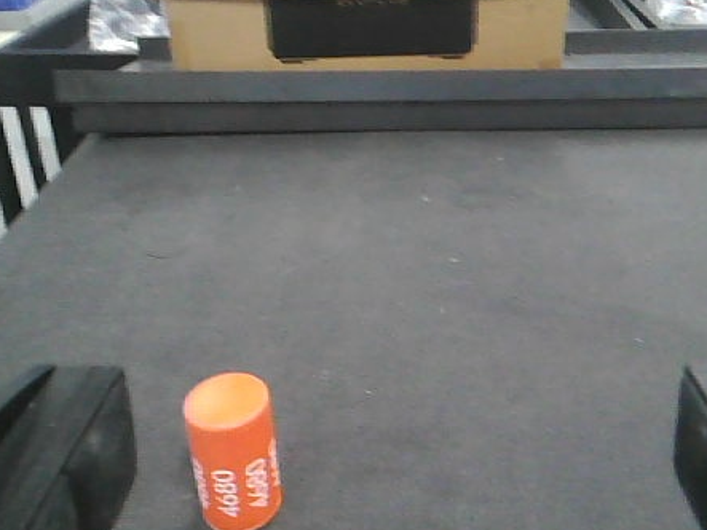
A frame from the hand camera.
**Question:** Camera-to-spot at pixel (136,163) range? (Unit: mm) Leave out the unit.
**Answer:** 898

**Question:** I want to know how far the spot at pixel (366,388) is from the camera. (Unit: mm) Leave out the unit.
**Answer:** 566

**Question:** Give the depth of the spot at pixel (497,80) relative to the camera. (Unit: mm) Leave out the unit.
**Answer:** 892

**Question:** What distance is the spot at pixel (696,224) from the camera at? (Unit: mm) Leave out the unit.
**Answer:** 738

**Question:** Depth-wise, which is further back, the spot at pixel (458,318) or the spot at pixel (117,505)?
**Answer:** spot at pixel (458,318)

